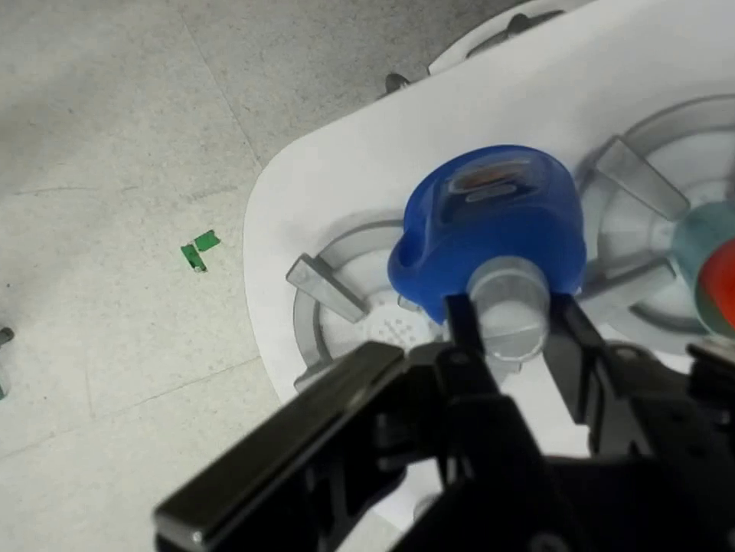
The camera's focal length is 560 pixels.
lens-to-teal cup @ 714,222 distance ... 0.217 m.
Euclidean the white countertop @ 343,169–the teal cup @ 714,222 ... 0.184 m.
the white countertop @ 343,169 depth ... 0.311 m.
